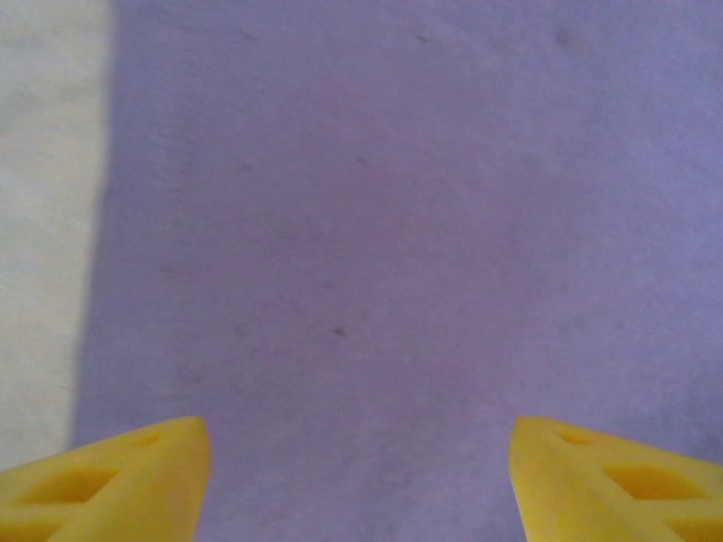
Prompt: how far away is the surface at (138, 323) from the camera in this shot
(Unit: inches) Return JSON.
Response: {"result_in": 5.2}

Prompt: Give the depth of the surface at (706, 193) relative to the camera. (Unit: inches) Return JSON.
Response: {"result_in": 5.8}

Prompt: In this picture, how far from the camera is the surface at (163, 71) in inches? Return JSON.
Response: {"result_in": 4.8}

Prompt: Find the depth of the surface at (364, 376). (Unit: inches) Return JSON.
Response: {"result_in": 5.5}

